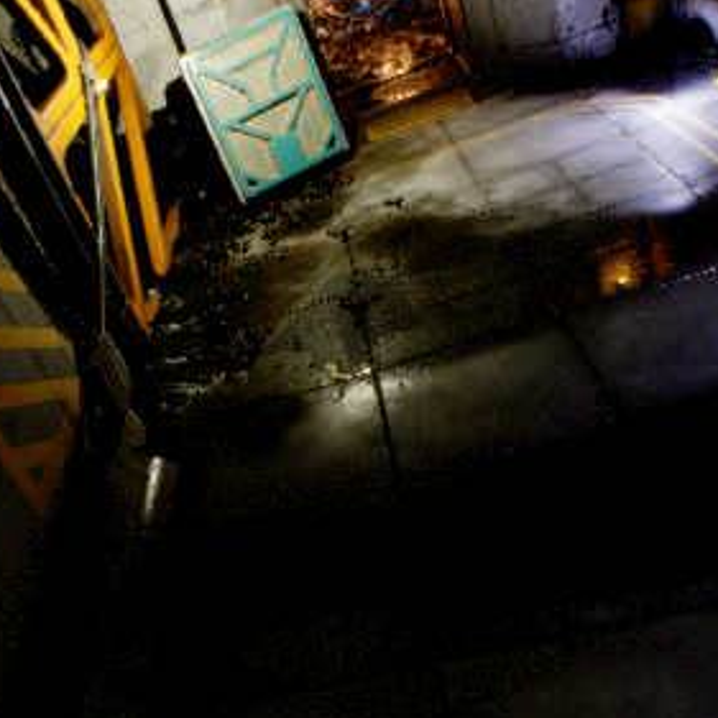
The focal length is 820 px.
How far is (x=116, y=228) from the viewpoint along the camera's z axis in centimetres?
863

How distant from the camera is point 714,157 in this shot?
27.6 ft

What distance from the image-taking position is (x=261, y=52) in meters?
10.7

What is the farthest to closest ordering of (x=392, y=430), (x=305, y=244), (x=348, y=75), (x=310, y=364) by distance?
(x=348, y=75)
(x=305, y=244)
(x=310, y=364)
(x=392, y=430)

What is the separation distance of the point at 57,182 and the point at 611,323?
15.7 feet

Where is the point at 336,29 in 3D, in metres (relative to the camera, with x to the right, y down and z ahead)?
(-0.66, -6.65, 17.49)

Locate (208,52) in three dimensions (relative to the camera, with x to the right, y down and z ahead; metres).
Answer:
(-1.98, -3.83, 10.45)

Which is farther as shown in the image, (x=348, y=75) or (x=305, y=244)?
(x=348, y=75)

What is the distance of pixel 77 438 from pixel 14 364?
0.85 m

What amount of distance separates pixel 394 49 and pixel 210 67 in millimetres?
5005

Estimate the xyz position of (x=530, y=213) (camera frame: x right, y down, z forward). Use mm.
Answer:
(1561, -1383, 8598)

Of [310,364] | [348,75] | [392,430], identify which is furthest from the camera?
[348,75]

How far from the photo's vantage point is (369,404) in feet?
21.9

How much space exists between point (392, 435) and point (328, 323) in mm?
2019

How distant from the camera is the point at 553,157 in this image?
375 inches

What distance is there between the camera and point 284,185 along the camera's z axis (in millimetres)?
11159

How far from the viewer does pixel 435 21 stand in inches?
605

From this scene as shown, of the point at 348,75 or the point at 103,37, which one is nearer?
the point at 103,37

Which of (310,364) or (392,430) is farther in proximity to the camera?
(310,364)

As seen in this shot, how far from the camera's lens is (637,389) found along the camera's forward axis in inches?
235

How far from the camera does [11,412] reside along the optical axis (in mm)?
4943

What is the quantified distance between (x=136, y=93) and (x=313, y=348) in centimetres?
566

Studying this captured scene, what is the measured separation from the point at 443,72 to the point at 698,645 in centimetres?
1043
